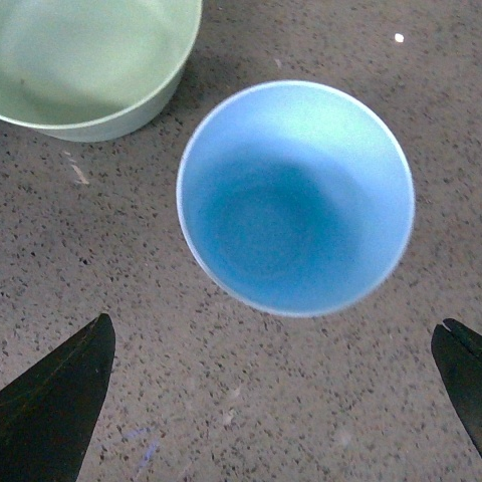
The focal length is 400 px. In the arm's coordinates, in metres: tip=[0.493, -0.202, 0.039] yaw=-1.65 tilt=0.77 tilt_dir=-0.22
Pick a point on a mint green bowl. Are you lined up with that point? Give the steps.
Mint green bowl: pixel (81, 70)
Going straight down, the gripper lands at: (221, 335)
Offset right in the picture: about -0.079 m
Offset up in the picture: about 0.135 m
Picture right, in the arm's axes = (cos(yaw), sin(yaw)) = (cos(-1.65), sin(-1.65)) = (-0.079, -0.997)
Picture up, in the arm's axes = (-sin(yaw), cos(yaw)) = (0.997, -0.079)
Move = offset right * picture right + offset up * picture up = -0.079 * (-0.079, -0.997) + 0.135 * (0.997, -0.079) = (0.141, 0.068) m
Goal = tip + move = (0.493, -0.202) + (0.141, 0.068) = (0.634, -0.134) m
Length of the move = sqrt(0.141^2 + 0.068^2) = 0.157 m
Lined up (within 0.02 m)? 0.157 >= 0.02, so no
